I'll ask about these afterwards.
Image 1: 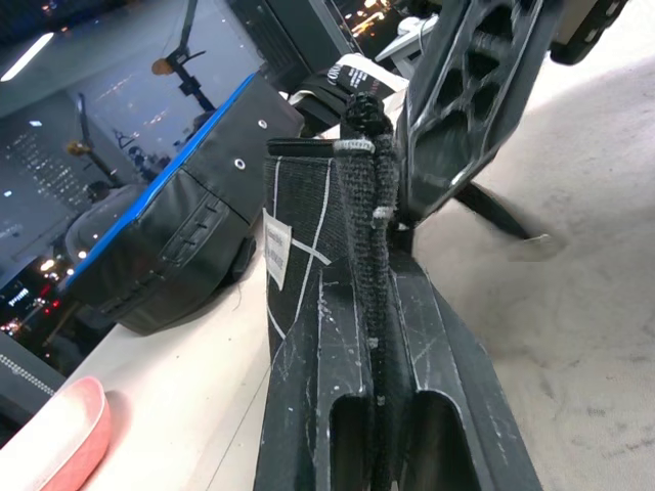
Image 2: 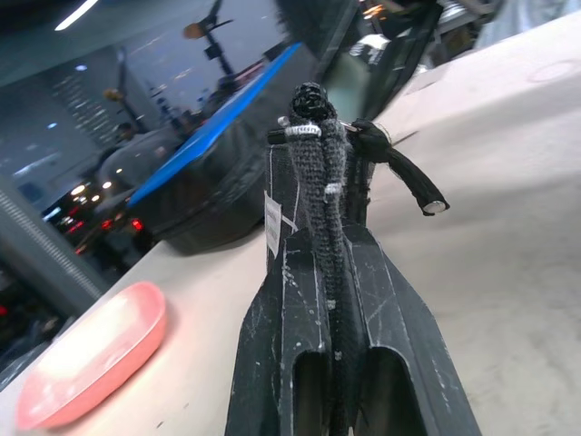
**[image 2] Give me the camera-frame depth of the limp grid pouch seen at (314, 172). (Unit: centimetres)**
The camera is 7.3 cm from the limp grid pouch seen at (314, 172).

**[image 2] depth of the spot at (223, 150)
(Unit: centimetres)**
Maybe 39.1 cm.

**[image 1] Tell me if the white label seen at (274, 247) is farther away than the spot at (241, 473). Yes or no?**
no

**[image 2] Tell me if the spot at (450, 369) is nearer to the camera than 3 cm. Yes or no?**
no

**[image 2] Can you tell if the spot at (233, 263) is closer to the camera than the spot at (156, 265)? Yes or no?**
yes

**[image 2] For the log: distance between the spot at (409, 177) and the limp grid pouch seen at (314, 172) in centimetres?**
Around 4.8 cm.

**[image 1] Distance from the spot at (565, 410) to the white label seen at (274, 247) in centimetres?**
It comes to 11.7 cm.

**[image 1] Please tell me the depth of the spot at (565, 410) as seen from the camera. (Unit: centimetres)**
That's 13.6 cm.

